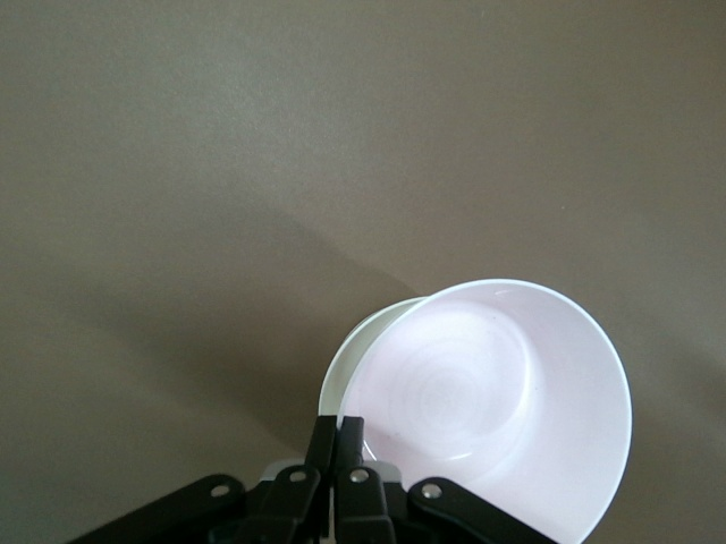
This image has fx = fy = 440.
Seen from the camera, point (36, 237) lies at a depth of 9 inches.
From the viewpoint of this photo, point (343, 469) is 5 inches away.
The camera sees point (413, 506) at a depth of 4 inches.
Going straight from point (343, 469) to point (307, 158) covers 7 inches.
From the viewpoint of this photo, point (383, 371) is 8 inches away.
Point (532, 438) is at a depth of 8 inches.
